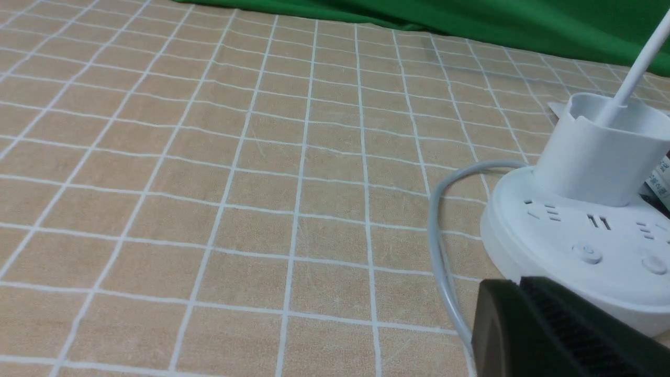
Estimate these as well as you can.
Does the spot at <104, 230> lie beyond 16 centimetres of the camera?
yes

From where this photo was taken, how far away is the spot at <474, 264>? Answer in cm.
30 centimetres

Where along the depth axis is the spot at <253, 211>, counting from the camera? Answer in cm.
31 centimetres

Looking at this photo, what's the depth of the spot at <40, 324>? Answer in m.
0.23 metres

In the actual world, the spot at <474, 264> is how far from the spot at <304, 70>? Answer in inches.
11 inches

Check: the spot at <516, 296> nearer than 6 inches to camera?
yes

